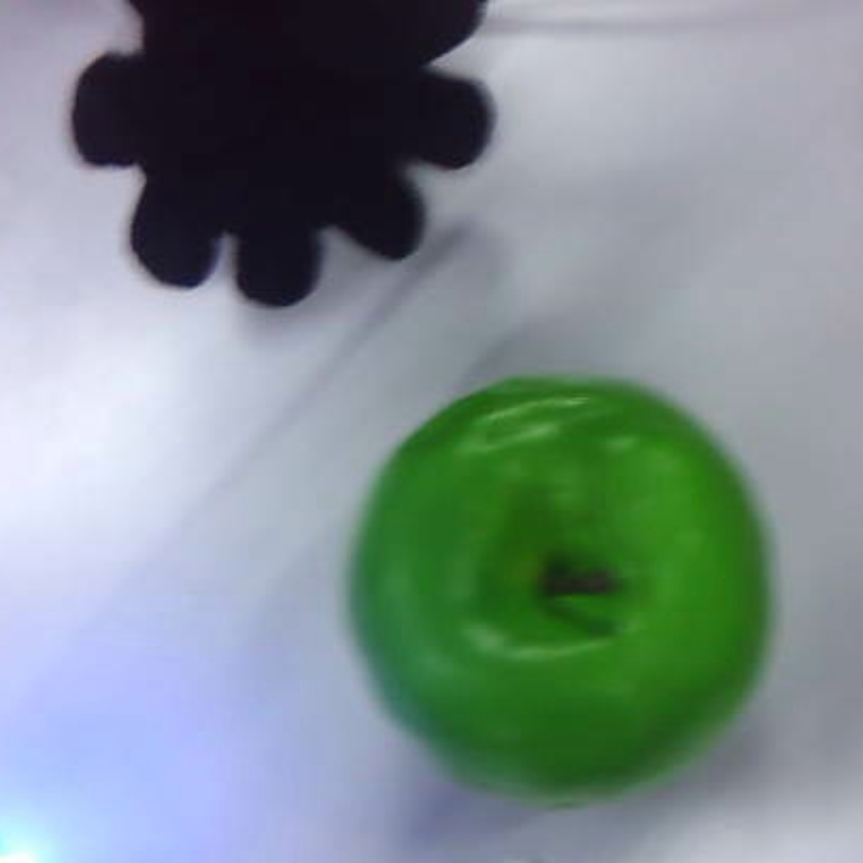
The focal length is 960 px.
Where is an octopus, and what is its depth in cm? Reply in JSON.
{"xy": [279, 139], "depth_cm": 21.4}
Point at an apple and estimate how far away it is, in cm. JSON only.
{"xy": [560, 585], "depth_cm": 16.6}
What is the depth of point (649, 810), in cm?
21.9
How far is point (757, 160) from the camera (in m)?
0.244
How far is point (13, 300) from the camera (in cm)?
24.4
